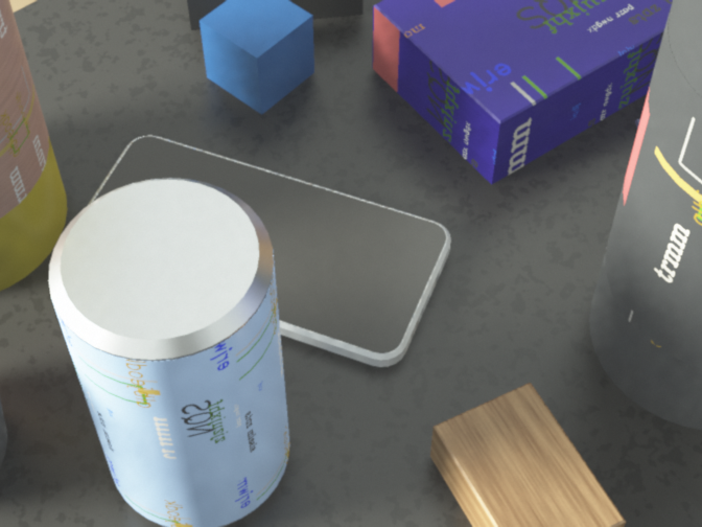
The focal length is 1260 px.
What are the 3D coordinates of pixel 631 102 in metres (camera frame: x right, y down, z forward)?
(0.126, -0.072, 0.569)

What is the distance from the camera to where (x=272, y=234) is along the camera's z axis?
515mm

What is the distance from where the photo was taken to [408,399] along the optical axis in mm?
478

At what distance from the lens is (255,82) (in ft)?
1.806

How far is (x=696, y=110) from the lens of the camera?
36.3 cm

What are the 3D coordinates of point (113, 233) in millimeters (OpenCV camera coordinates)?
(-70, -9, 372)

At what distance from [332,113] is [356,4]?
0.064 meters

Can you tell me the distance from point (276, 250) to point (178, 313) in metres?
0.157

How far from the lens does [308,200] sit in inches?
20.68

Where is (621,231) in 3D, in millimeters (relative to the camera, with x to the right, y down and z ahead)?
(94, -11, 439)

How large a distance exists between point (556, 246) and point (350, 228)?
8.5 cm

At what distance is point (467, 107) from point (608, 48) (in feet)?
0.216

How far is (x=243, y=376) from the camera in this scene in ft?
1.238

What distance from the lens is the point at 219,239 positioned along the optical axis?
370mm

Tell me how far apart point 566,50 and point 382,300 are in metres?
0.135

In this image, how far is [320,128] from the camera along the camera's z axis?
56.0 cm

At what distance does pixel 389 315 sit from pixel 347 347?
0.022 meters

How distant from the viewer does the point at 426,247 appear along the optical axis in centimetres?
51.1
